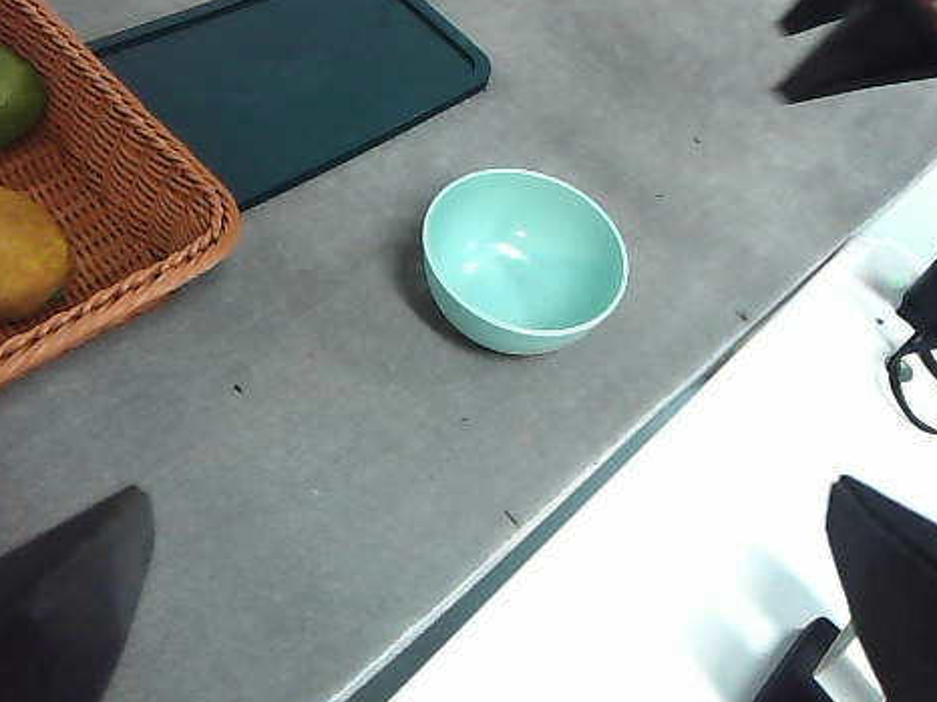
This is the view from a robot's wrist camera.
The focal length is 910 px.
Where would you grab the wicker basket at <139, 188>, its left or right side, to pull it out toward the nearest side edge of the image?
left
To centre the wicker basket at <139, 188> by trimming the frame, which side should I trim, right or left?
right
